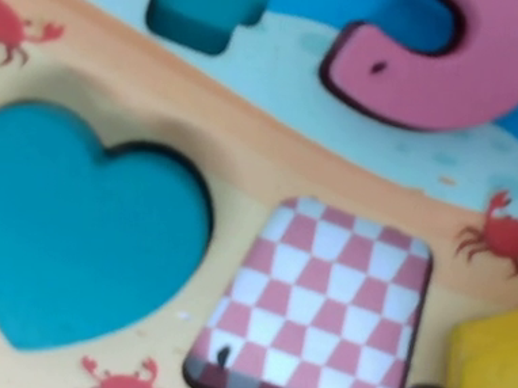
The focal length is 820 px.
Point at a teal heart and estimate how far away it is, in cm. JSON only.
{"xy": [71, 217], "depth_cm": 9.0}
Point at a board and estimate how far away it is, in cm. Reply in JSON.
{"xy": [267, 166], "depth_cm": 9.4}
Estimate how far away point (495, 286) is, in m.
0.097
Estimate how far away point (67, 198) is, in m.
0.090
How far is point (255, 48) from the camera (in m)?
0.091
